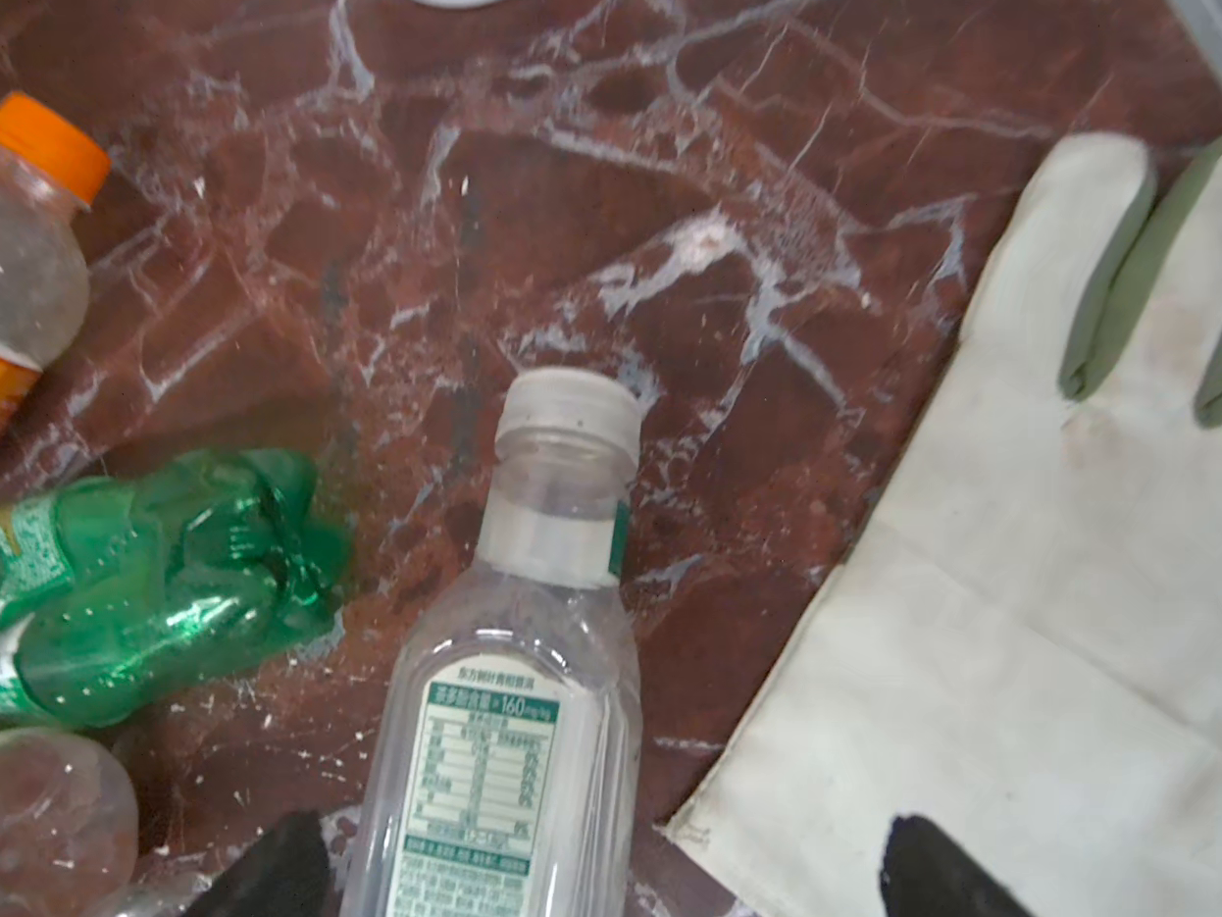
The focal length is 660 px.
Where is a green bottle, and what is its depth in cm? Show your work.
Pixel: (113, 590)
Edge pixels: (29, 500), (109, 724)
Size in pixels = √((109 - 29)² + (724 - 500)²) = 238 px
True size ≈ 6.5 cm
Depth = focal length · true size / size in pixels = 660 · 6.5 / 238 = 18.0 cm
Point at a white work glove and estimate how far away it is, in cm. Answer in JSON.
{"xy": [1120, 647], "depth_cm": 17.5}
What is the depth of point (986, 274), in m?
0.203
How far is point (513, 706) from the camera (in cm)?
14.1
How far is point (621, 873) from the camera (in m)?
0.147
